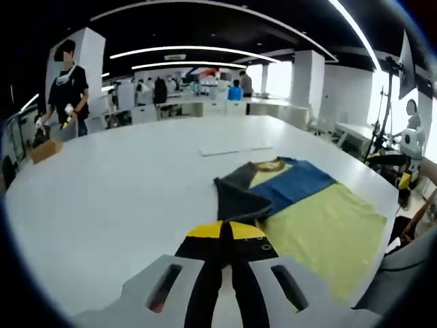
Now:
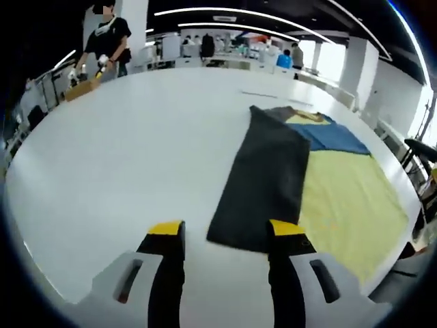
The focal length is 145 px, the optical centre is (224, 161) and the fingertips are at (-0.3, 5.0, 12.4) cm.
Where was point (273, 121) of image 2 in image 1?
[238, 193]
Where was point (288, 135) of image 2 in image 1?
[255, 206]
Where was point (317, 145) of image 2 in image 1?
[284, 203]
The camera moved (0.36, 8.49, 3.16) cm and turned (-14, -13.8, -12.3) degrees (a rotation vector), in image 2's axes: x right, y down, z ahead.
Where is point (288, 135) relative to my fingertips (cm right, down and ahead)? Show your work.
Same point in image 1: (255, 206)
Lens distortion: too large to triangulate
Estimated depth ~ 23.9 cm
Right of the camera ~ 11.4 cm
Down from the camera ~ -4.6 cm
From the fingertips = (right, down, depth) - fingertips = (11.4, -4.6, 23.9) - (-0.3, 5.0, 12.4) = (11.7, -9.6, 11.5) cm
Is that point where the fingertips would close? no
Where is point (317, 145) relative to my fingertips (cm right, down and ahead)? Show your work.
Same point in image 1: (284, 203)
Lens distortion: too large to triangulate
Estimated depth ~ 23.7 cm
Right of the camera ~ 17.7 cm
Down from the camera ~ -3.0 cm
From the fingertips = (right, down, depth) - fingertips = (17.7, -3.0, 23.7) - (-0.3, 5.0, 12.4) = (18.0, -8.0, 11.3) cm
Is that point where the fingertips would close? no
